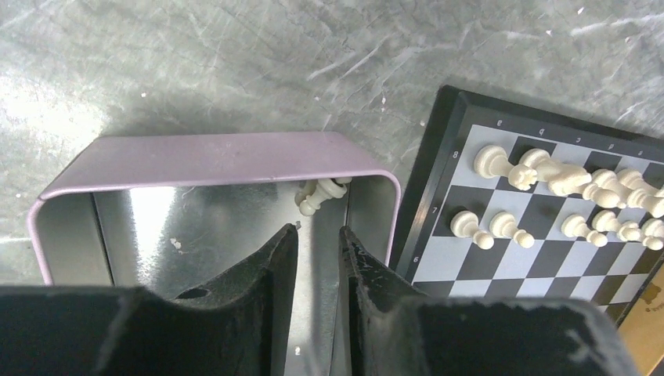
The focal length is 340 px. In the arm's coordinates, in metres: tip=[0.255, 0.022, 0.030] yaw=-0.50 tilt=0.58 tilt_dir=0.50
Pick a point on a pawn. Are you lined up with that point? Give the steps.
Pawn: at (464, 223)
Going straight down, the gripper lands at: (308, 215)
Error right in the picture ≈ 0.085 m
Error up in the picture ≈ -0.014 m
Picture right, in the arm's axes = (cos(yaw), sin(yaw)) = (cos(-0.50), sin(-0.50)) = (0.878, -0.479)
Picture up, in the arm's axes = (-sin(yaw), cos(yaw)) = (0.479, 0.878)
Move = error right · picture right + error up · picture up = 0.085 · (0.878, -0.479) + (-0.014) · (0.479, 0.878) = (0.068, -0.053) m
Goal = tip + move = (0.255, 0.022) + (0.068, -0.053) = (0.323, -0.031) m
Length of the move = √(0.068² + (-0.053)²) = 0.086 m
Lined up (within 0.02 m)? 0.086 ≥ 0.02, so no
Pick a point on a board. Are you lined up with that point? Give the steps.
Board: at (563, 268)
Going straight down, the gripper lands at: (308, 215)
Error right in the picture ≈ 0.192 m
Error up in the picture ≈ -0.074 m
Picture right, in the arm's axes = (cos(yaw), sin(yaw)) = (cos(-0.50), sin(-0.50)) = (0.878, -0.479)
Picture up, in the arm's axes = (-sin(yaw), cos(yaw)) = (0.479, 0.878)
Move = error right · picture right + error up · picture up = 0.192 · (0.878, -0.479) + (-0.074) · (0.479, 0.878) = (0.133, -0.157) m
Goal = tip + move = (0.255, 0.022) + (0.133, -0.157) = (0.388, -0.135) m
Length of the move = √(0.133² + (-0.157)²) = 0.206 m
Lined up (within 0.02 m)? 0.206 ≥ 0.02, so no
